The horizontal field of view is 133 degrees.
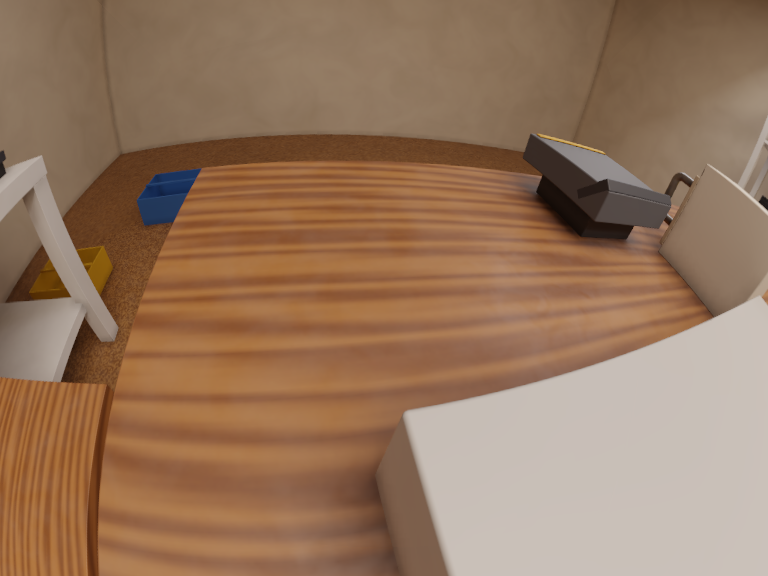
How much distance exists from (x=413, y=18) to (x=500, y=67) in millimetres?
960

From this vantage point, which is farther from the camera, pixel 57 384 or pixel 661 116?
pixel 661 116

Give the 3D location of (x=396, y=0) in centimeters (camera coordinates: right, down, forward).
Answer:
(10.0, -230.2, 193.9)

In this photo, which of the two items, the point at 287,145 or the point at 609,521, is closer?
the point at 609,521

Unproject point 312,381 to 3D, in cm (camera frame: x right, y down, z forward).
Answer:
(-4.1, 5.4, 18.2)

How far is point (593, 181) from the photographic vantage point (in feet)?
0.974

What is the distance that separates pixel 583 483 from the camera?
0.256 ft

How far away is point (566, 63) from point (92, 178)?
14.775ft

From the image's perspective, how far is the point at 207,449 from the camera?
14.1 cm

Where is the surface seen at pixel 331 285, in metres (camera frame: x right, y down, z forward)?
(-0.039, -0.002, 0.241)

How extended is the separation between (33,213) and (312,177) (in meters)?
0.949

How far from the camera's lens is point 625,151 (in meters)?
2.502

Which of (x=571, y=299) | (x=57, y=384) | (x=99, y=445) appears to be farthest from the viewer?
(x=57, y=384)

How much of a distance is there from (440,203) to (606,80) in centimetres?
379.4

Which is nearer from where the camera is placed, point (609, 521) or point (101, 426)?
point (609, 521)

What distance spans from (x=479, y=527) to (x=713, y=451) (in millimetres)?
124

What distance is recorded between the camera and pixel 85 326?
0.977m

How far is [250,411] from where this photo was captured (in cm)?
16.2

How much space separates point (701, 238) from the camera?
30.1cm

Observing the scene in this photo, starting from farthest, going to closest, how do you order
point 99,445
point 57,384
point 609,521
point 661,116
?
1. point 661,116
2. point 57,384
3. point 99,445
4. point 609,521

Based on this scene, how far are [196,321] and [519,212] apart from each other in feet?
1.175

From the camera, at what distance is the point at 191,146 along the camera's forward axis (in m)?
2.327

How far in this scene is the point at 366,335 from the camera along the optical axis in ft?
0.696
